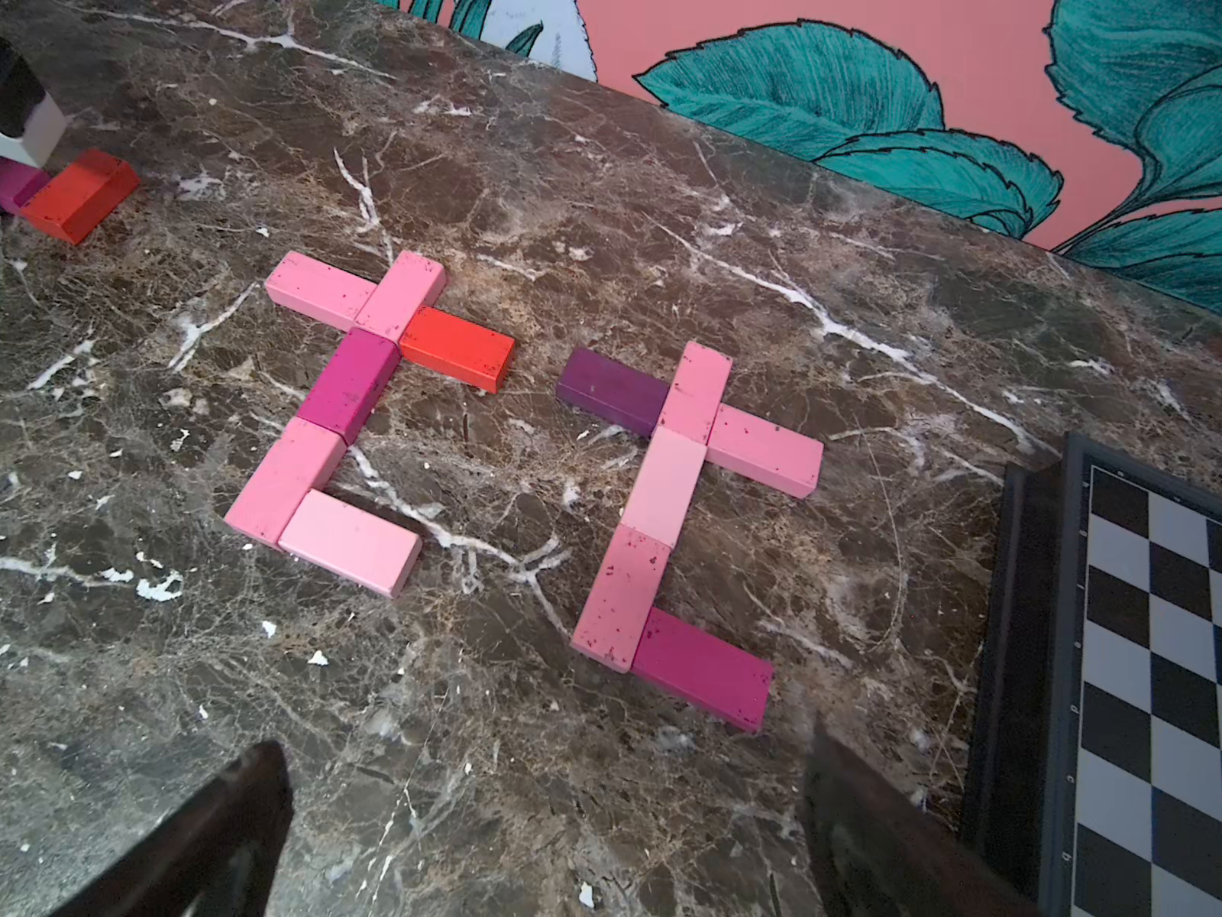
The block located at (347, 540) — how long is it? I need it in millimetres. 63
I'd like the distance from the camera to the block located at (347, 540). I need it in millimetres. 248
